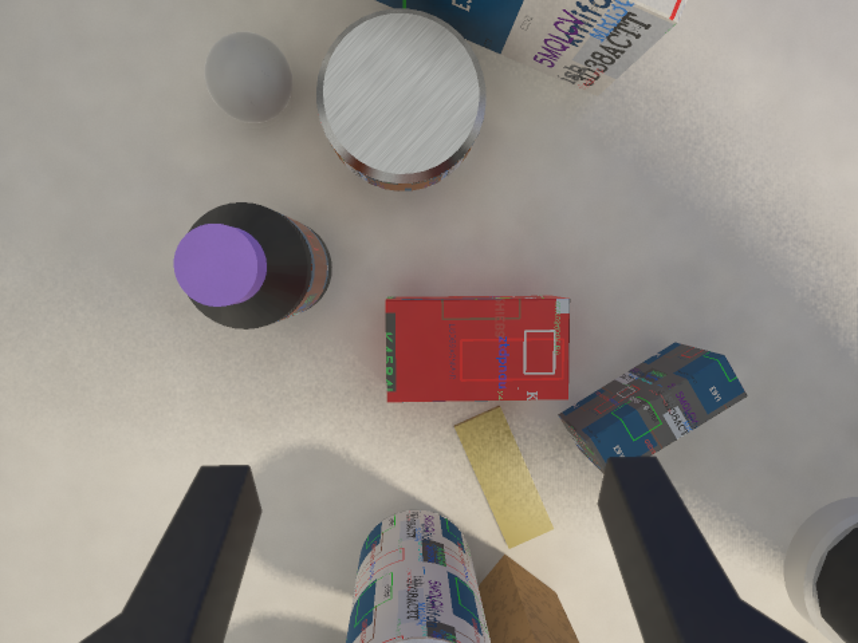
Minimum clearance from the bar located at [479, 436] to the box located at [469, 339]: 1.1 centimeters
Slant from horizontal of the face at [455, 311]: 0°
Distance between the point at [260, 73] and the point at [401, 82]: 6.7 centimeters
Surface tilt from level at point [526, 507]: 0°
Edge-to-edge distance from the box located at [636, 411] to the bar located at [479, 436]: 2.9 centimeters
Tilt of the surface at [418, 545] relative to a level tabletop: 90°
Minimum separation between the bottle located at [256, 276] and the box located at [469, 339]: 3.4 centimeters
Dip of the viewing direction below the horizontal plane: 84°
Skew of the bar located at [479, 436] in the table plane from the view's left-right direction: 66°
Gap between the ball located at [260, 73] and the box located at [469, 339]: 11.0 centimeters
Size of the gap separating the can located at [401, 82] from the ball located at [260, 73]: 1.4 centimeters
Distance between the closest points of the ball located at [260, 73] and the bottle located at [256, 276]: 4.8 centimeters
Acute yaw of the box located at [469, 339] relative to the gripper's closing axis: 1°
